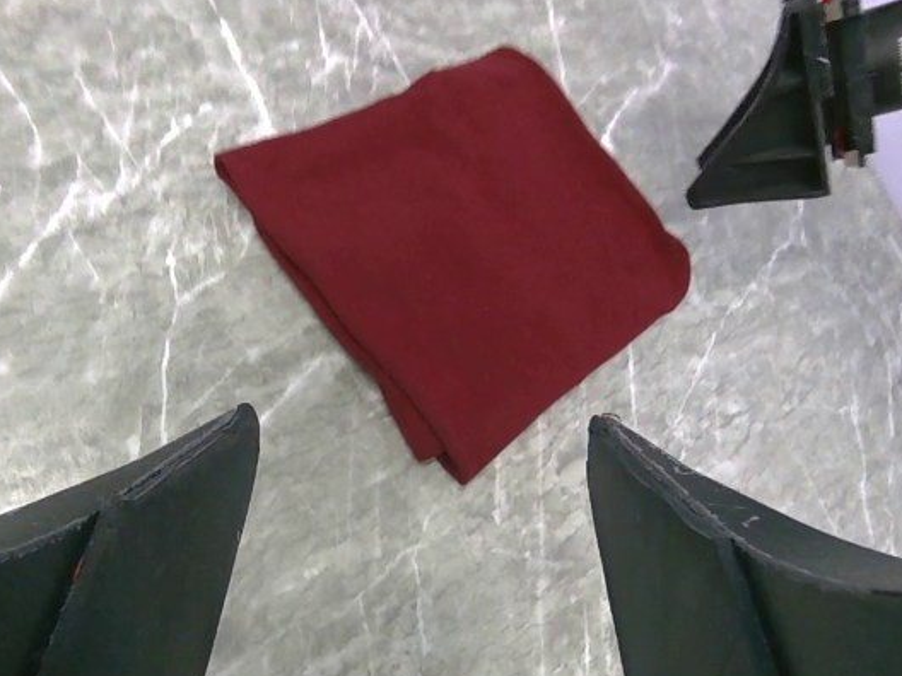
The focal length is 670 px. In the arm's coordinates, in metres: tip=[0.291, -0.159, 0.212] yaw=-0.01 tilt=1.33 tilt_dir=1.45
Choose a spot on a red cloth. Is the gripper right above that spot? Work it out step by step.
Red cloth: pixel (455, 224)
Where the gripper would land: (254, 541)
Offset right in the picture ≈ 0.095 m
Offset up in the picture ≈ 0.199 m
Picture right, in the arm's axes = (cos(yaw), sin(yaw)) = (cos(-0.01), sin(-0.01)) = (1.000, -0.010)
Picture up, in the arm's axes = (-sin(yaw), cos(yaw)) = (0.010, 1.000)
Move = offset right × picture right + offset up × picture up = 0.095 × (1.000, -0.010) + 0.199 × (0.010, 1.000) = (0.097, 0.198) m
New position = tip + move = (0.291, -0.159) + (0.097, 0.198) = (0.388, 0.039) m
Length of the move = √(0.097² + 0.198²) = 0.220 m
Lined up (within 0.02 m)? 0.220 ≥ 0.02, so no
